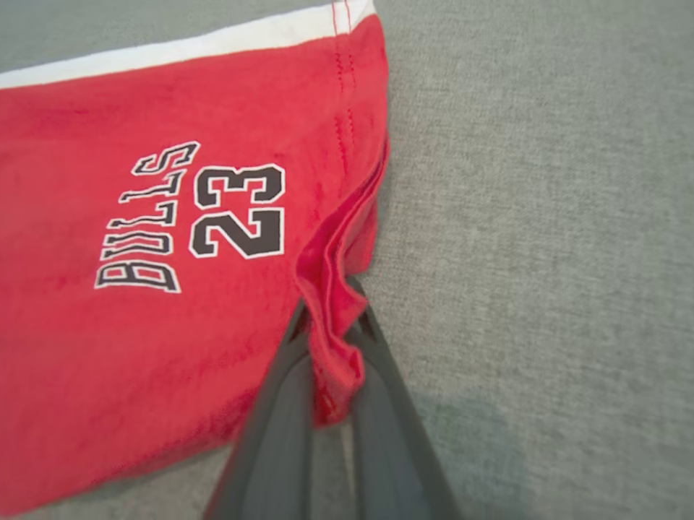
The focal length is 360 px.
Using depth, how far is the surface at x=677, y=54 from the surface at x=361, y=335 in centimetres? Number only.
16.6
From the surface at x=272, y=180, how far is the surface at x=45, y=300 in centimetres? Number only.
8.2
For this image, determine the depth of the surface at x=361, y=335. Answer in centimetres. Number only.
8.1
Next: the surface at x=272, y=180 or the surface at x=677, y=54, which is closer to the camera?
surface at x=272, y=180
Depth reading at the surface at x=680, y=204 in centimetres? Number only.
10.7
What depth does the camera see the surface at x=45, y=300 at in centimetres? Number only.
10.4
